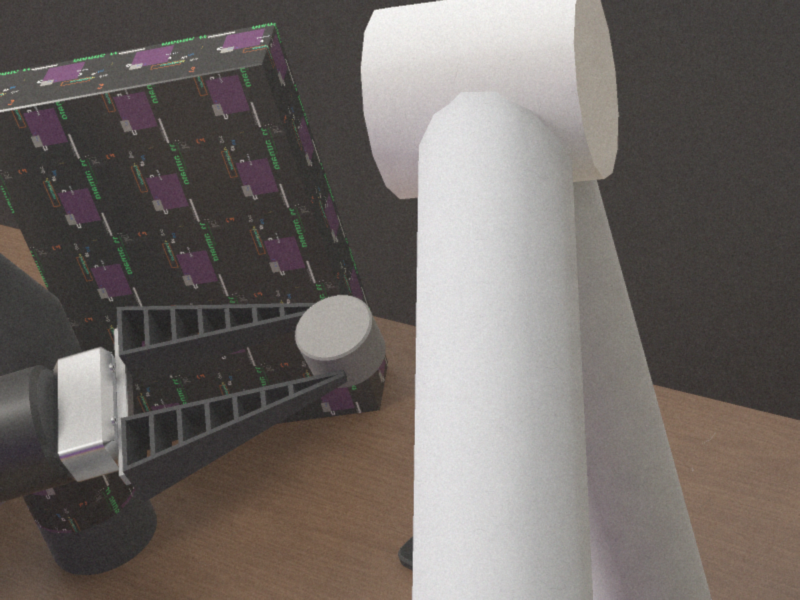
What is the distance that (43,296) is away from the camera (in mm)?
1145

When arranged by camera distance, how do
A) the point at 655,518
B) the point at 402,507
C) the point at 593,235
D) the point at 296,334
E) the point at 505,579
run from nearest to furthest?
the point at 505,579 → the point at 593,235 → the point at 655,518 → the point at 296,334 → the point at 402,507

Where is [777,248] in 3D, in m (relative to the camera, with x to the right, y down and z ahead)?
(0.313, -0.043, 1.512)

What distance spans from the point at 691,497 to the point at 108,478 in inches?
14.94

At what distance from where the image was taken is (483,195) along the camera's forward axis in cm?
50.9

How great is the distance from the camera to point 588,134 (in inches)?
20.96

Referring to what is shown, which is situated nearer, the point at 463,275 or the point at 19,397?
the point at 463,275

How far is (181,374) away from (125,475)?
407 millimetres

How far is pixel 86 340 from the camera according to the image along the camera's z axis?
50.51 inches

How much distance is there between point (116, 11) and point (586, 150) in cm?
139.7

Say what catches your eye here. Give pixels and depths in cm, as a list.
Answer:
- cylinder (341, 339): 89.8 cm

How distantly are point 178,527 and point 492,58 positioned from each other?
0.774 meters

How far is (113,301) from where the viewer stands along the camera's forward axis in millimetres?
1259

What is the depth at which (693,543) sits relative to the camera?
706mm

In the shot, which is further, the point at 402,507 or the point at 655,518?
the point at 402,507

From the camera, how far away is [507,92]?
52.9cm

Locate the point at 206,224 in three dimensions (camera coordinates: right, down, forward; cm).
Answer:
(-12.9, -5.0, 121.1)

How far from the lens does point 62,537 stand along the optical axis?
1.214m
